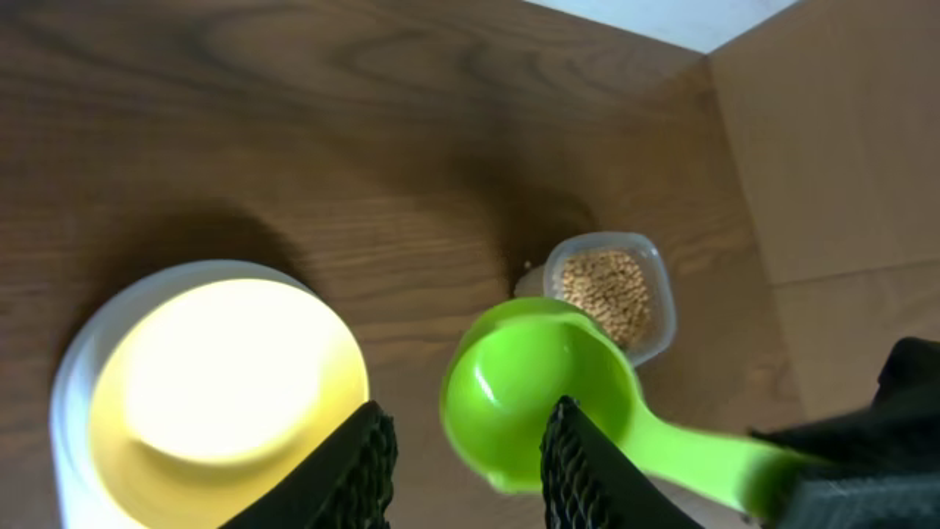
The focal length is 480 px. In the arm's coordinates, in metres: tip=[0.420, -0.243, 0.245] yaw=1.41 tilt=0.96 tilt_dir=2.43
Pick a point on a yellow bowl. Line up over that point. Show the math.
Yellow bowl: pixel (232, 381)
Spot straight below the gripper: (237, 421)
Gap right in the image ≈ -0.006 m
Gap up in the image ≈ 0.020 m
Image right, in the arm's axes = (cos(yaw), sin(yaw)) = (cos(1.41), sin(1.41)) = (0.160, 0.987)
Image up, in the arm's axes = (-sin(yaw), cos(yaw)) = (-0.987, 0.160)
Move = gap right * image right + gap up * image up = -0.006 * (0.160, 0.987) + 0.020 * (-0.987, 0.160) = (-0.021, -0.003) m
New position = tip + move = (0.420, -0.243) + (-0.021, -0.003) = (0.399, -0.246) m
Distance to move = sqrt((-0.021)^2 + (-0.003)^2) = 0.021 m
Lined up already (within 0.02 m)? 0.021 >= 0.02, so no
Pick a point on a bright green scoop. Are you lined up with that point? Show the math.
Bright green scoop: pixel (536, 353)
Spot straight below the gripper: (237, 421)
Gap right in the image ≈ 0.026 m
Gap up in the image ≈ 0.018 m
Image right, in the arm's axes = (cos(yaw), sin(yaw)) = (cos(1.41), sin(1.41)) = (0.160, 0.987)
Image up, in the arm's axes = (-sin(yaw), cos(yaw)) = (-0.987, 0.160)
Move = gap right * image right + gap up * image up = 0.026 * (0.160, 0.987) + 0.018 * (-0.987, 0.160) = (-0.014, 0.029) m
New position = tip + move = (0.420, -0.243) + (-0.014, 0.029) = (0.406, -0.214) m
Distance to move = sqrt((-0.014)^2 + 0.029^2) = 0.032 m
Lined up (within 0.02 m)? 0.032 >= 0.02, so no
